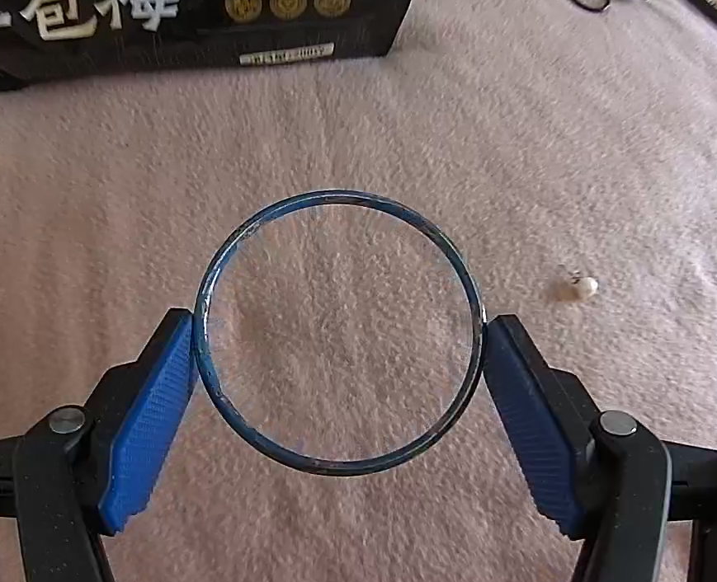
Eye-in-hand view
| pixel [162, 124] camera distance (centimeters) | 20.4 |
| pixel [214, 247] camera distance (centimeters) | 18.6 |
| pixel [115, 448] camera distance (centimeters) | 7.3 |
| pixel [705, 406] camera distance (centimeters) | 18.2 |
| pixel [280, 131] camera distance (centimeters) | 21.1 |
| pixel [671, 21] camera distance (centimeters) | 30.9 |
